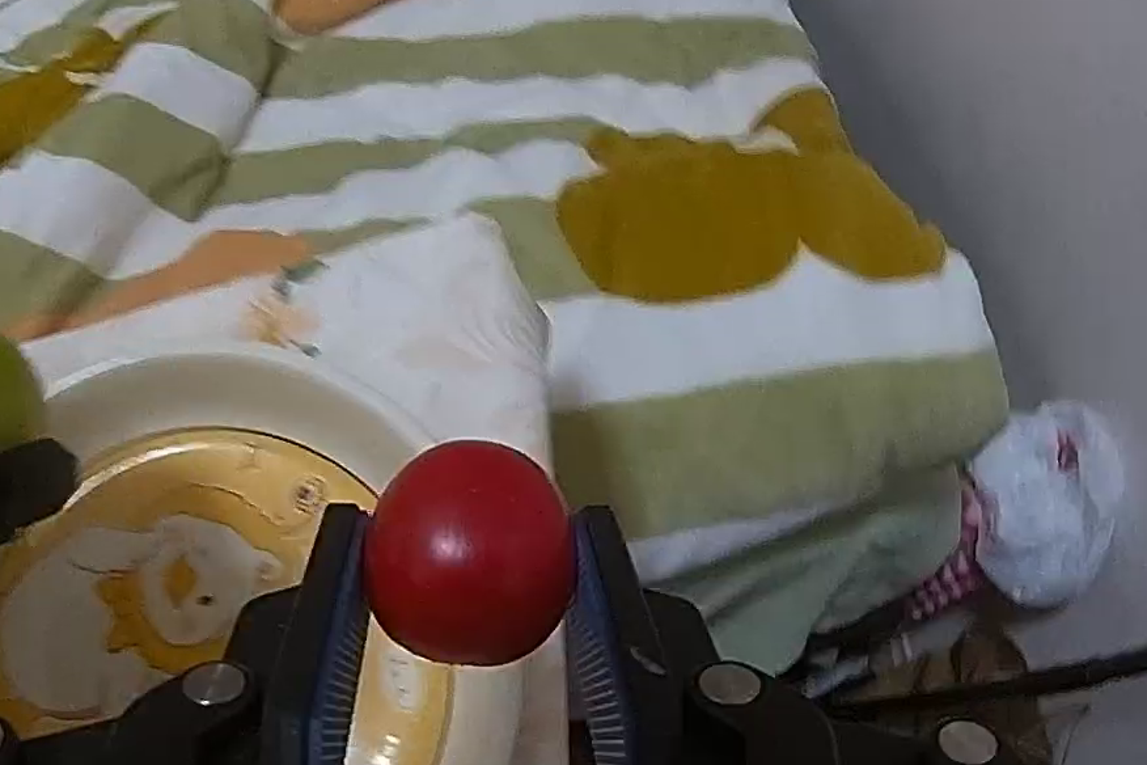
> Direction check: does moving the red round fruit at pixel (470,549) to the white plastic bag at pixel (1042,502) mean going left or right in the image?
Right.
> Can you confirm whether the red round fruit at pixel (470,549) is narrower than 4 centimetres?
Yep.
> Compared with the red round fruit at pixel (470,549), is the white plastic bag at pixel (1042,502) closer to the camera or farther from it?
Farther.
